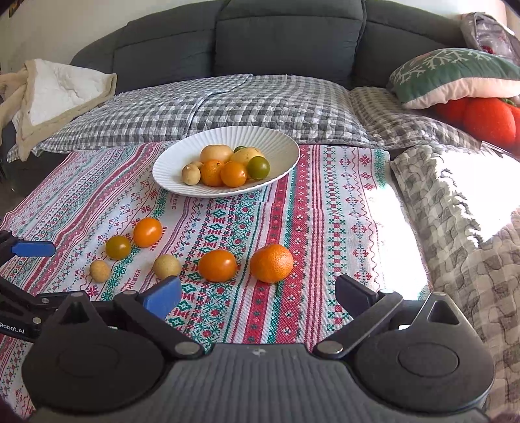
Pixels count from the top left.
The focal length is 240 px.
- Estimate the greenish tomato at column 259, row 168's real width, not how big it looks in the image. Give it in mm.
= 28
- Identify the one closer to the camera: the white ribbed plate or the greenish tomato at column 259, row 168.
= greenish tomato
